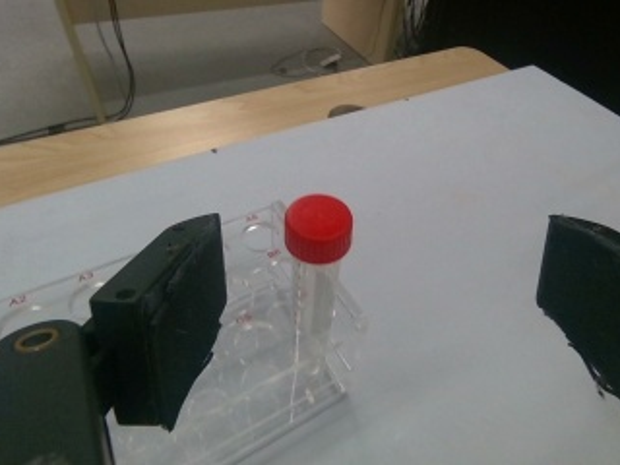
What distance is pixel (324, 427) from the camera at? Report lengths in cm. 20.8 cm
Give the depth of pixel (502, 37) relative to the camera. Report lengths in cm. 110.3 cm
How far from the camera would you say pixel (51, 49) is? Report lengths in cm. 185.7 cm
Estimate how far from the lens pixel (119, 394) is. Report lengths in cm. 7.2 cm
Depth reading at pixel (589, 62)? Report lengths in cm. 90.2 cm
How far is pixel (177, 293) from where the picture was taken? Report lengths in cm. 7.6 cm
What depth would a depth sensor at the camera report for pixel (324, 190)? Report lengths in cm. 32.3 cm
What is the true 3D distance from pixel (177, 293) to pixel (324, 190)? Report lengths in cm. 25.3 cm
